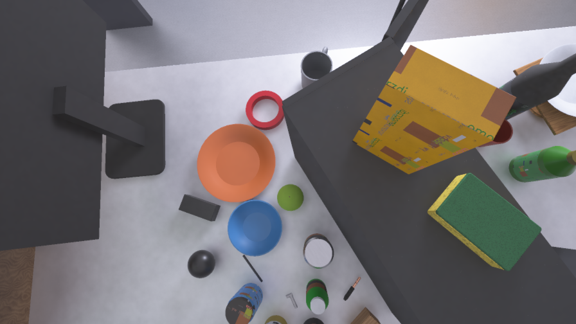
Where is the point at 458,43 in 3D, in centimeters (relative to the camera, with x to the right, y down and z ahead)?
(47.3, -33.0, 80.7)

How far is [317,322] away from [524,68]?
0.78 m

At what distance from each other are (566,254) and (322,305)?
1.719 ft

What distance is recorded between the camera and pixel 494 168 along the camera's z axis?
74.0 cm

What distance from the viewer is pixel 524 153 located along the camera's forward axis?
0.74 metres

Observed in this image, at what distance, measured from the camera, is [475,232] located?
33.3cm

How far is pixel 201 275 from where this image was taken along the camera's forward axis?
69.1cm

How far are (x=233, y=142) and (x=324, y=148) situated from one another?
45.2 centimetres

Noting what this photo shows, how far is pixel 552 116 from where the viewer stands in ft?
2.21

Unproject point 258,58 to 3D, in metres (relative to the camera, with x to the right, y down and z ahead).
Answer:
(-0.087, -0.302, 0.842)

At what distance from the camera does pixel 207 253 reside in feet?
2.33

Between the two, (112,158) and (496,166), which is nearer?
(496,166)

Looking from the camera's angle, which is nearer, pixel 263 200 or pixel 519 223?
pixel 519 223

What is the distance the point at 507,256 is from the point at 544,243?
0.07 m

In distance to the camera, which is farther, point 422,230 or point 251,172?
point 251,172

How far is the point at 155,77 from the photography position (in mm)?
855

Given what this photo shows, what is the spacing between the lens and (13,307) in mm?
721
